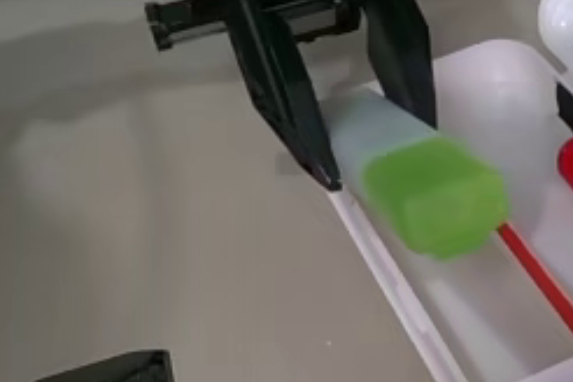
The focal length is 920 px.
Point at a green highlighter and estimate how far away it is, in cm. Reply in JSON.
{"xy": [436, 194], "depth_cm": 23.7}
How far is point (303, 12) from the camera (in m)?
0.294
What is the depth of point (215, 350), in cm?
26.8
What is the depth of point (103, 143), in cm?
33.0
